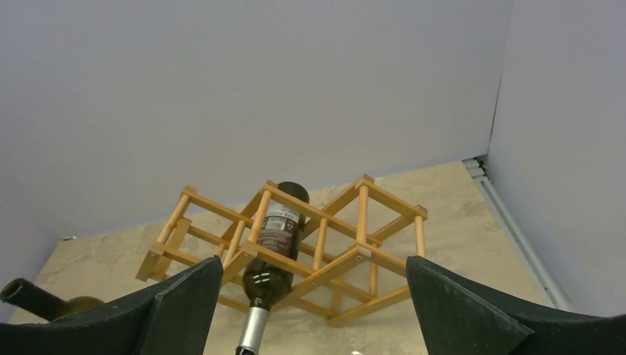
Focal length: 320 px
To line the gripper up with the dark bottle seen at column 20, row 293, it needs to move 36.1 centimeters to the left.
